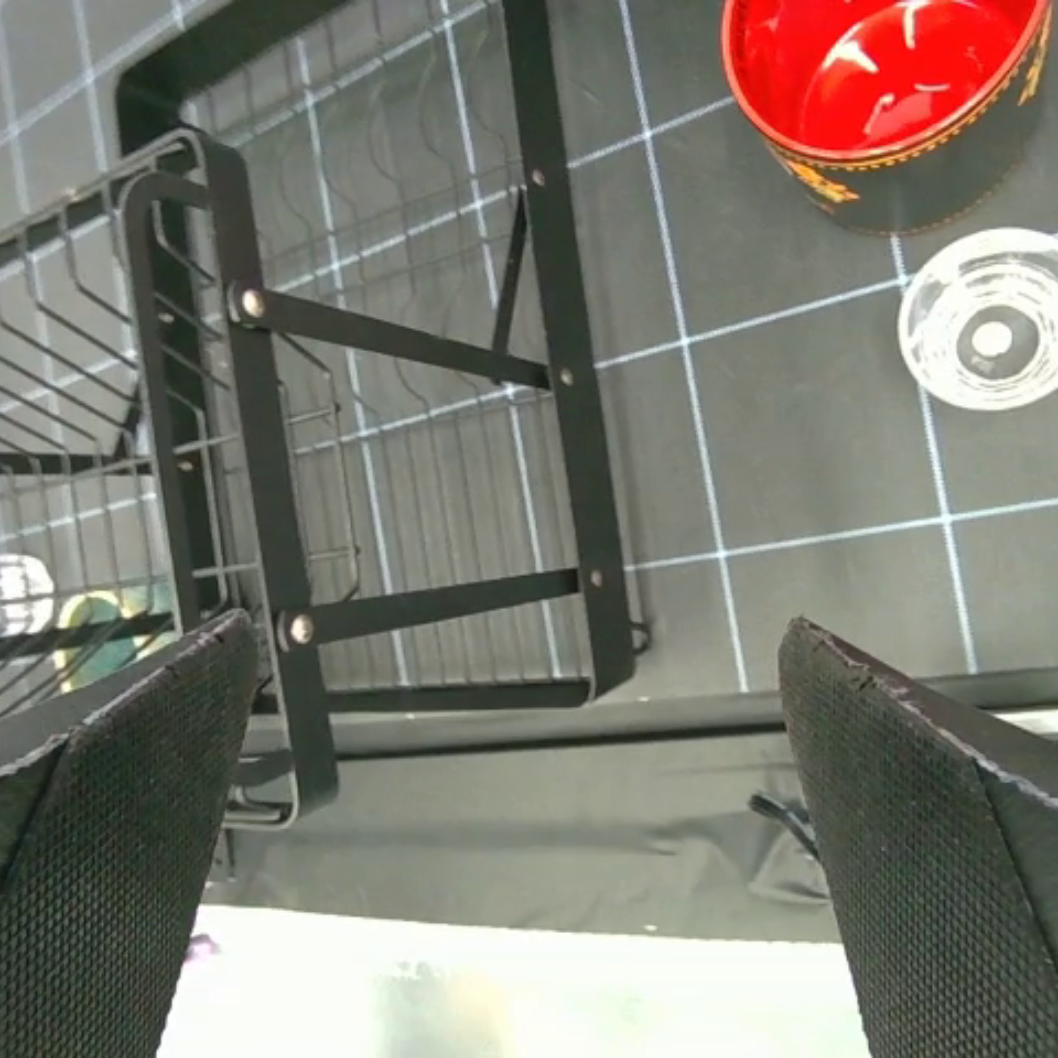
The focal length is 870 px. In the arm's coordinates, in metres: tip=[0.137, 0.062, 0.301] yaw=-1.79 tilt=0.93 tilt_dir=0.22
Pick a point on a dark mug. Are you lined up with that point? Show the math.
Dark mug: pixel (895, 104)
Where the gripper would land, going straight down: (838, 534)
Offset right in the image ≈ 0.021 m
Offset up in the image ≈ 0.191 m
Image right, in the arm's axes = (cos(yaw), sin(yaw)) = (cos(-1.79), sin(-1.79)) = (-0.217, -0.976)
Image up, in the arm's axes = (-sin(yaw), cos(yaw)) = (0.976, -0.217)
Move = offset right × image right + offset up × image up = 0.021 × (-0.217, -0.976) + 0.191 × (0.976, -0.217) = (0.182, -0.062) m
Goal = tip + move = (0.137, 0.062) + (0.182, -0.062) = (0.319, 0.000) m
Distance to move = √(0.182² + (-0.062)²) = 0.192 m
Lined up (within 0.02 m)? 0.192 ≥ 0.02, so no
